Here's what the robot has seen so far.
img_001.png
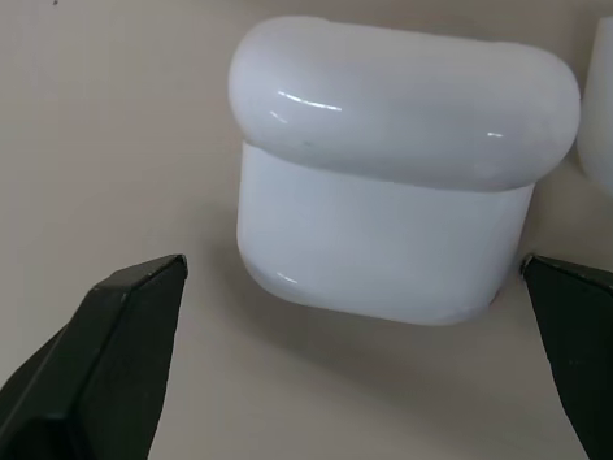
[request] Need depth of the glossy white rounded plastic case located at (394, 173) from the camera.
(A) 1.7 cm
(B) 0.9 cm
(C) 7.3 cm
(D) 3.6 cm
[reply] (C)
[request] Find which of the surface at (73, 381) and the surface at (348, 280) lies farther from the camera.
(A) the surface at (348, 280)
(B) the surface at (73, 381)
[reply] (A)
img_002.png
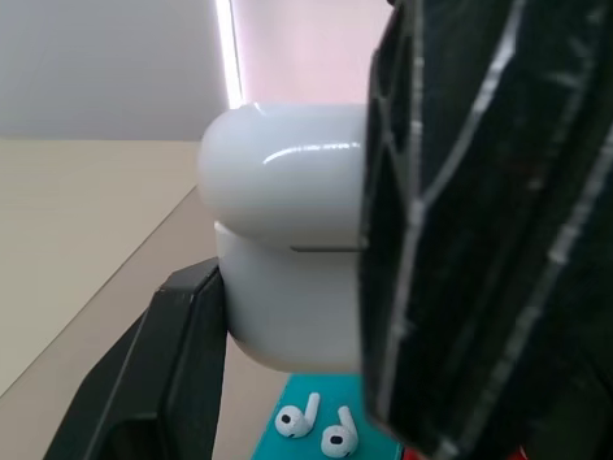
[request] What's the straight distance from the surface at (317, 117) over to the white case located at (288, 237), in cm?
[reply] 1.8 cm.
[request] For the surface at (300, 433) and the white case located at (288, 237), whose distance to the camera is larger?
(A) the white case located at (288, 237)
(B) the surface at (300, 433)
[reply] (B)
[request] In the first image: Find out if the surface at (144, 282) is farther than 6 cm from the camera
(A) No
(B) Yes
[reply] (B)
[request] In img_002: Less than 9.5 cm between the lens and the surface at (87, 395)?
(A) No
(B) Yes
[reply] (B)
